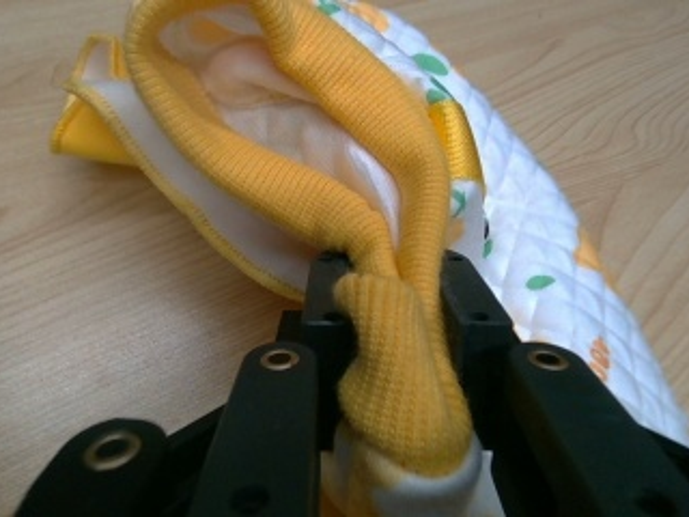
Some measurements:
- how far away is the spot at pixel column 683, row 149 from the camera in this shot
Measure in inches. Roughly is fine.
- 10 inches
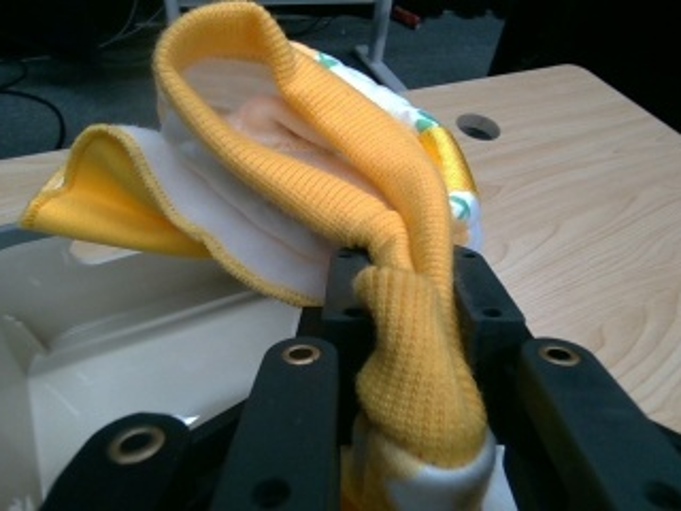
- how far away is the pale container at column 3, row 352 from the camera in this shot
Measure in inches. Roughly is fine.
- 10 inches
